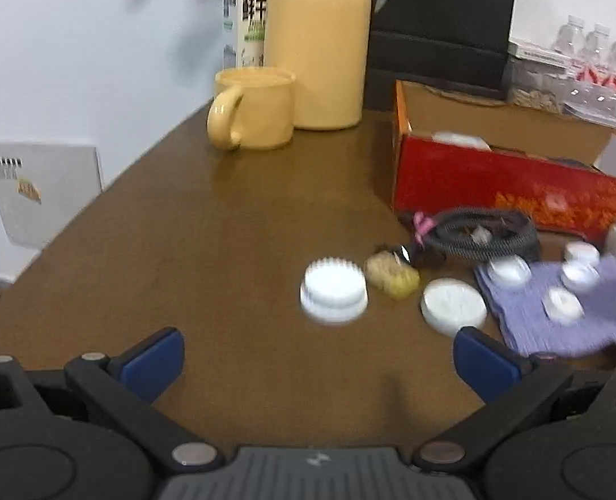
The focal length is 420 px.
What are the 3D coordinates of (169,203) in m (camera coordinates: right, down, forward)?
(-0.123, -0.040, 0.358)

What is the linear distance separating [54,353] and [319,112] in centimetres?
41.9

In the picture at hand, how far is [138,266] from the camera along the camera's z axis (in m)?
0.282

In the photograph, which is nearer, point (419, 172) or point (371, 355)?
point (371, 355)

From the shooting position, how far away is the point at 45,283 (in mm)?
257

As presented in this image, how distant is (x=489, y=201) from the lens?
0.336 metres

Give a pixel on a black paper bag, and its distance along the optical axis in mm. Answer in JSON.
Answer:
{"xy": [441, 0], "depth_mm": 545}

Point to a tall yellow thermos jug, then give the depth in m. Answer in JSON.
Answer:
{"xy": [321, 18], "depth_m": 0.455}

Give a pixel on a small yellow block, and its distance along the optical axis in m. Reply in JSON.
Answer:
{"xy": [393, 277], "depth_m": 0.268}

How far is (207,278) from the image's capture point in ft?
0.907

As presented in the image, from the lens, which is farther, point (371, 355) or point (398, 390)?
point (371, 355)

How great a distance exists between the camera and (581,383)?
8.1 cm

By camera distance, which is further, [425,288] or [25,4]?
[25,4]

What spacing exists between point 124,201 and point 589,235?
0.433 metres

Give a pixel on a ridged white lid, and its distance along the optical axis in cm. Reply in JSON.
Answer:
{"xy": [334, 290], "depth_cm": 24.7}

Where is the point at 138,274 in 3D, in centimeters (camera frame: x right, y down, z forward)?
(-11.6, 1.8, 27.4)

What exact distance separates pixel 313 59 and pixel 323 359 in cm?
38.9

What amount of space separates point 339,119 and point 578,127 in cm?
33.3

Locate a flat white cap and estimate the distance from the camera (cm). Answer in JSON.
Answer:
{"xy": [454, 306], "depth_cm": 24.8}

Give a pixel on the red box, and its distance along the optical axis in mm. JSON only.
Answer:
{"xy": [510, 183], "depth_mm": 322}

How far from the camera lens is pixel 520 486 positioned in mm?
49

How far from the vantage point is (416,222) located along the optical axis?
0.318 m

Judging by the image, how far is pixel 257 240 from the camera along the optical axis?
318 mm
